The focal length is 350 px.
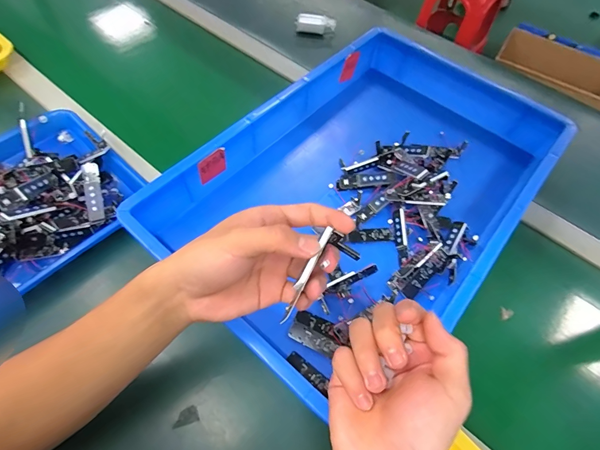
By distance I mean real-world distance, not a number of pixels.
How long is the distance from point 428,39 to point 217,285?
2.431ft

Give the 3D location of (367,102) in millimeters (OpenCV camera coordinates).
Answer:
(121, -218, 625)

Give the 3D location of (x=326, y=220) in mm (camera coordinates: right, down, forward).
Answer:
(20, -3, 264)

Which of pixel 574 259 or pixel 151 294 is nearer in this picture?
pixel 151 294

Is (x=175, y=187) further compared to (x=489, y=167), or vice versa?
(x=489, y=167)

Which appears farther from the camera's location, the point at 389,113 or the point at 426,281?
the point at 389,113

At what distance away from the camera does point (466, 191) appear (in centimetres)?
53.1

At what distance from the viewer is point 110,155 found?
1.649 feet

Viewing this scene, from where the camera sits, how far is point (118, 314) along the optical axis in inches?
10.56

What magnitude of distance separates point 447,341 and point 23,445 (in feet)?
1.112

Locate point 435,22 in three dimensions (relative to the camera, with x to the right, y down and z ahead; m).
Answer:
(0.872, -1.300, 2.248)

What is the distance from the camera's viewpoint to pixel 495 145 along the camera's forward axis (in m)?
0.597

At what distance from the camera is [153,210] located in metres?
0.431

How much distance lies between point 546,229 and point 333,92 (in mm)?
415

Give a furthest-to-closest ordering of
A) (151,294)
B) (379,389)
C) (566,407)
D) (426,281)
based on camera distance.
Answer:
(566,407) → (426,281) → (151,294) → (379,389)

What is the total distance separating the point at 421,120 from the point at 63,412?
61.5 centimetres

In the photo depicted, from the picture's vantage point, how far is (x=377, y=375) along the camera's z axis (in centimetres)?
23.5

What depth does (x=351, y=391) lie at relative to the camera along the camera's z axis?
23.7cm

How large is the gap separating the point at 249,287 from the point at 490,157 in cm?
49.5

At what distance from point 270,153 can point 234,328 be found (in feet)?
1.000

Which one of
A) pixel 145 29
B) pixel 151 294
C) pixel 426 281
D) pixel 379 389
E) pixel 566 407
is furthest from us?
pixel 145 29

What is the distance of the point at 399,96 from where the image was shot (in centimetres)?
63.9

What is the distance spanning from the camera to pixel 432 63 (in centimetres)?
61.8
